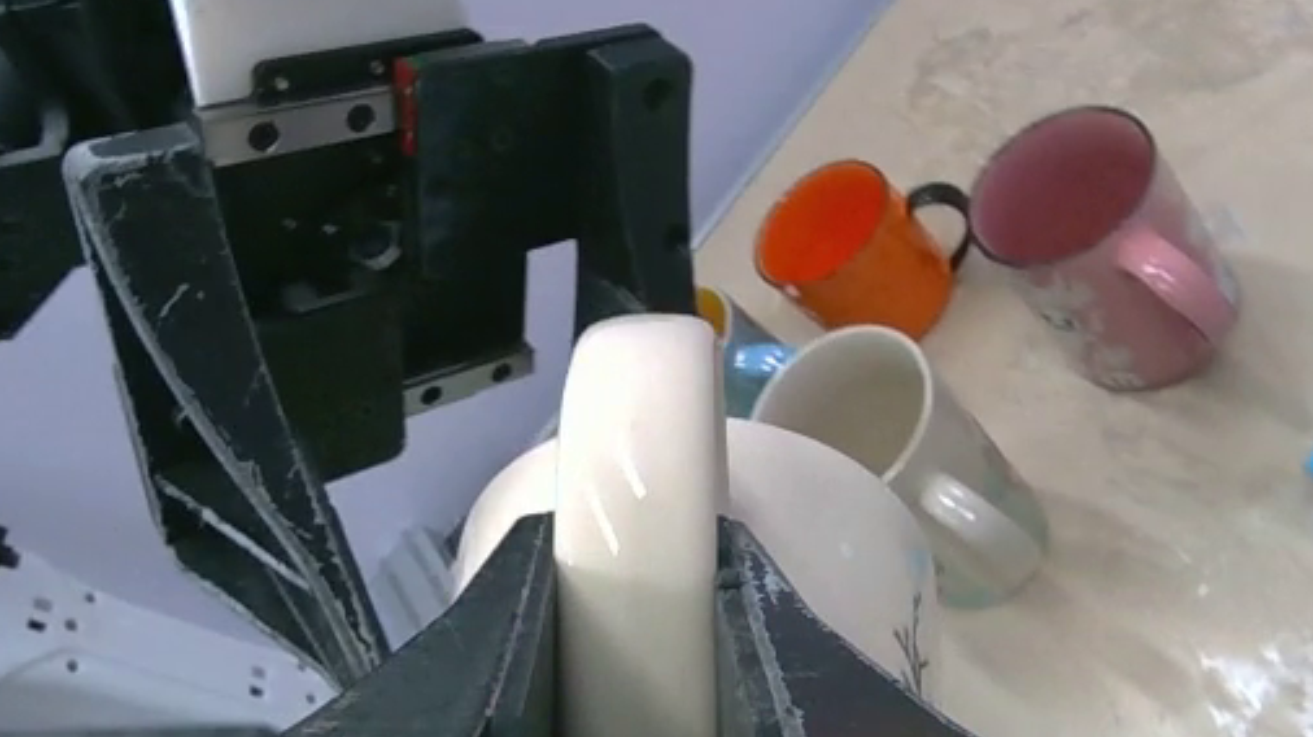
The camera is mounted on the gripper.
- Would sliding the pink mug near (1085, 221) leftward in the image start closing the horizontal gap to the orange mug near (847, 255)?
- Yes.
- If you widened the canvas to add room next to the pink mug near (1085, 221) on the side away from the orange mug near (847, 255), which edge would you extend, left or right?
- Right.
